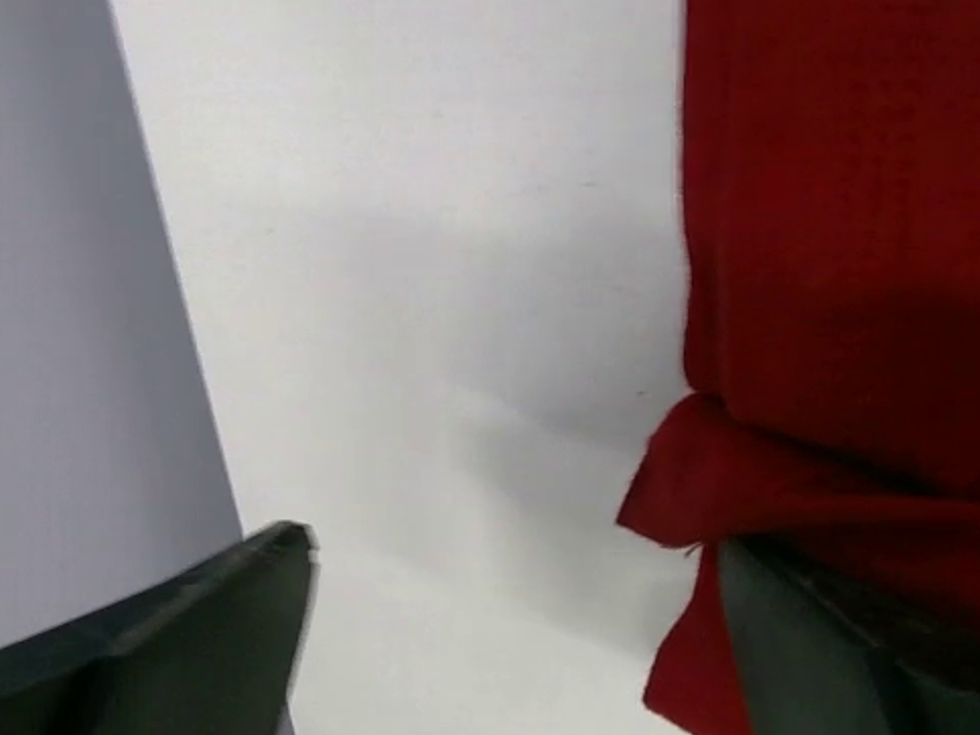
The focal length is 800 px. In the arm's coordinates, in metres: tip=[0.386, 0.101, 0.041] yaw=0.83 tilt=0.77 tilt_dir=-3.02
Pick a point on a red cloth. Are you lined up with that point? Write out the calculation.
Red cloth: at (936, 139)
Spot straight below the gripper: (582, 489)
Gap right in the image ≈ 0.059 m
Gap up in the image ≈ 0.070 m
Image right, in the arm's axes = (cos(yaw), sin(yaw)) = (cos(0.83), sin(0.83)) = (0.675, 0.738)
Image up, in the arm's axes = (-sin(yaw), cos(yaw)) = (-0.738, 0.675)
Move = gap right × image right + gap up × image up = 0.059 × (0.675, 0.738) + 0.070 × (-0.738, 0.675) = (-0.012, 0.091) m
Goal = tip + move = (0.386, 0.101) + (-0.012, 0.091) = (0.374, 0.192) m
Length of the move = √((-0.012)² + 0.091²) = 0.092 m
Lined up (within 0.02 m)? 0.092 ≥ 0.02, so no
